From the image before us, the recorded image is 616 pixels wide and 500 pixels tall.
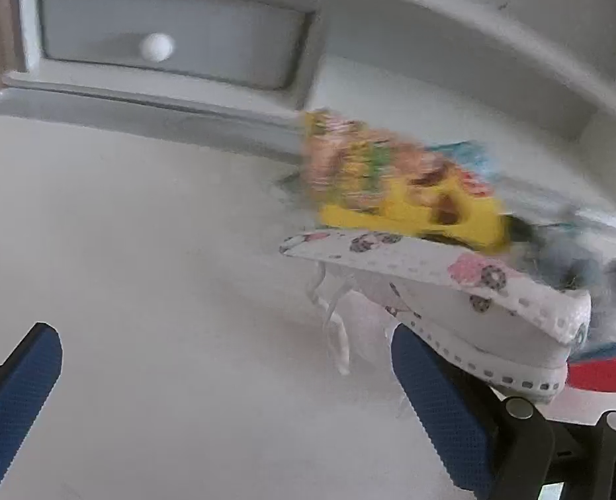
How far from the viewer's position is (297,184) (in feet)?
0.889

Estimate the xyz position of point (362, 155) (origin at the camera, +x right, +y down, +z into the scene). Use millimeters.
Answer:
(34, -57, 244)

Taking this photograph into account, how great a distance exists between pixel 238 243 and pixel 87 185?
105mm

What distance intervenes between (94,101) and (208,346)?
221mm

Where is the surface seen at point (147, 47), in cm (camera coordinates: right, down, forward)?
(-12.4, -16.4, 28.0)

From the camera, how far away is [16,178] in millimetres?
214

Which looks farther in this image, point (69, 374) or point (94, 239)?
point (94, 239)

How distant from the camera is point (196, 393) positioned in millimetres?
180

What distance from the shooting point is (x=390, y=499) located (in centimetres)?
17.5

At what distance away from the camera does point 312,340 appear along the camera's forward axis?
215mm

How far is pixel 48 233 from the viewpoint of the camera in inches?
7.89

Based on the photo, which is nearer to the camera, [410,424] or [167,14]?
[410,424]

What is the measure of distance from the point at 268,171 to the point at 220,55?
120mm

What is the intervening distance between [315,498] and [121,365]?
0.113 m

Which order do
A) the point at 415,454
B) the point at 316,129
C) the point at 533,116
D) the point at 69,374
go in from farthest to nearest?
the point at 533,116 > the point at 316,129 > the point at 415,454 > the point at 69,374

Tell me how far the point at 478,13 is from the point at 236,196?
0.957 feet

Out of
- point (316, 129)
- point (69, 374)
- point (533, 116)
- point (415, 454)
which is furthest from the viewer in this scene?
point (533, 116)

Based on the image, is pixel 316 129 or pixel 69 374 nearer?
pixel 69 374

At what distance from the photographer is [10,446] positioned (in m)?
0.063

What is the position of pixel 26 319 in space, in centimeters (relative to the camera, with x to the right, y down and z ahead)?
(-14.0, 3.9, 16.9)

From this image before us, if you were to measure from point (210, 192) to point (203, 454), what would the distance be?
6.32 inches

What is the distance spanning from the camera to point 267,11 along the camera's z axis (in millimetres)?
277

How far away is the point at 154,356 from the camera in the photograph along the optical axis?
184 millimetres
